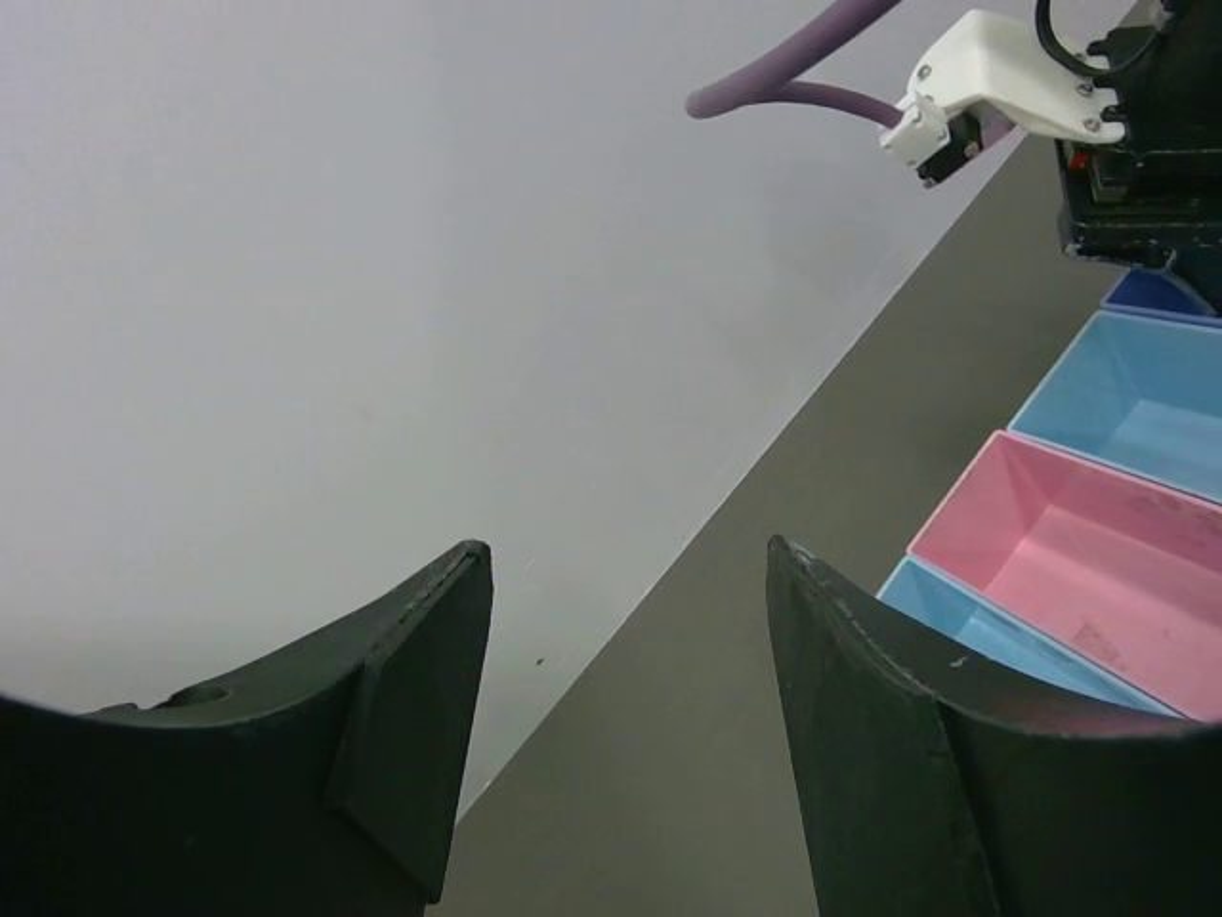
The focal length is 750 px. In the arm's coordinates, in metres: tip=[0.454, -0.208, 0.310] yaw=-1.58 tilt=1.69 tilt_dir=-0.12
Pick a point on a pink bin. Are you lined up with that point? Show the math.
Pink bin: at (1104, 558)
Where the gripper would land if it went straight down: below the picture
Gap right in the picture ~ 0.062 m
Gap up in the picture ~ 0.141 m
Picture right, in the arm's axes = (cos(yaw), sin(yaw)) = (cos(-1.58), sin(-1.58)) = (-0.009, -1.000)
Picture up, in the arm's axes = (-sin(yaw), cos(yaw)) = (1.000, -0.009)
Move = gap right * picture right + gap up * picture up = 0.062 * (-0.009, -1.000) + 0.141 * (1.000, -0.009) = (0.140, -0.063) m
New position = tip + move = (0.454, -0.208) + (0.140, -0.063) = (0.594, -0.271) m
Distance to move = sqrt(0.140**2 + (-0.063)**2) = 0.154 m
Lined up (within 0.02 m)? 0.154 >= 0.02, so no
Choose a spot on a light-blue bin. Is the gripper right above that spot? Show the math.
Light-blue bin: at (1131, 400)
Where the gripper would land if it went straight down: below the picture
Gap right in the picture ~ 0.113 m
Gap up in the picture ~ 0.210 m
Picture right, in the arm's axes = (cos(yaw), sin(yaw)) = (cos(-1.58), sin(-1.58)) = (-0.009, -1.000)
Picture up, in the arm's axes = (-sin(yaw), cos(yaw)) = (1.000, -0.009)
Move = gap right * picture right + gap up * picture up = 0.113 * (-0.009, -1.000) + 0.210 * (1.000, -0.009) = (0.209, -0.115) m
New position = tip + move = (0.454, -0.208) + (0.209, -0.115) = (0.663, -0.323) m
Distance to move = sqrt(0.209**2 + (-0.115)**2) = 0.239 m
Lined up (within 0.02 m)? 0.239 >= 0.02, so no
